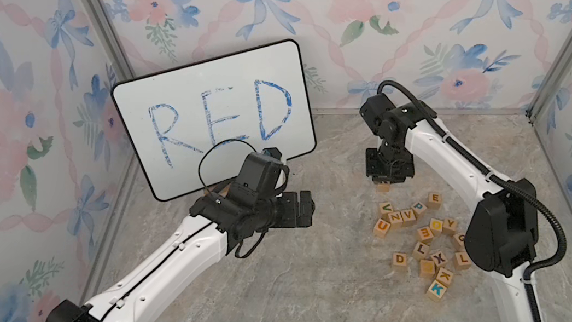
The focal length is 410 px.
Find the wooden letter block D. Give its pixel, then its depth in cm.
(399, 258), 91.5 cm
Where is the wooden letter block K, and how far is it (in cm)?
(437, 289), 87.2 cm
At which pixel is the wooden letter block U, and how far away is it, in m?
(381, 228), 0.961 m
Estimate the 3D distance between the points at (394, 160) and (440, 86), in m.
0.508
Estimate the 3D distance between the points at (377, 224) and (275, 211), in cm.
34.1
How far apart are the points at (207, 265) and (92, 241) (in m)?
0.612
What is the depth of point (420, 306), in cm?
87.5
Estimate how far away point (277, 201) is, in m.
0.733
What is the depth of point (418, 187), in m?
1.068
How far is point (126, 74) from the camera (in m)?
1.126
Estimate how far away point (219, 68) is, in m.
0.887
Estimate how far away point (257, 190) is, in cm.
63.6
